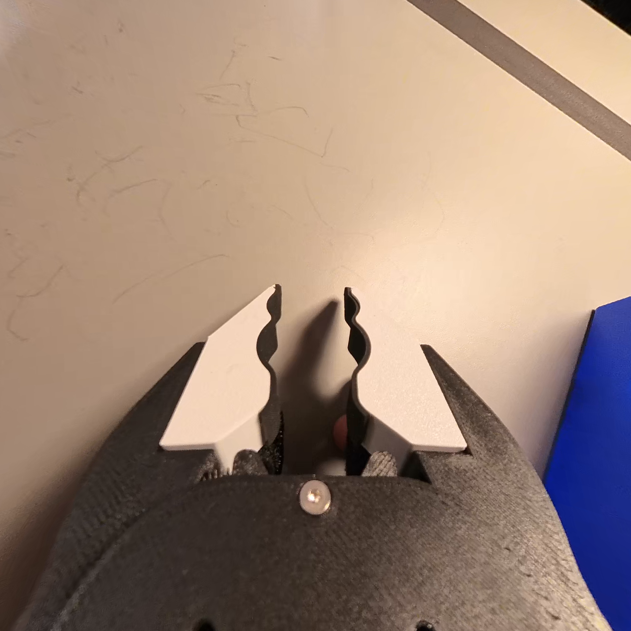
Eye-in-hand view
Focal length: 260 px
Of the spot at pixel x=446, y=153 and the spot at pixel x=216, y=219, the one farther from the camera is the spot at pixel x=446, y=153.
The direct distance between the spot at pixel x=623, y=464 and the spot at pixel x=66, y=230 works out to 30 cm.
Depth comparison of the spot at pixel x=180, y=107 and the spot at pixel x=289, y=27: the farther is the spot at pixel x=289, y=27.
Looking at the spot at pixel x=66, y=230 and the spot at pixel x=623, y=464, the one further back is the spot at pixel x=66, y=230.
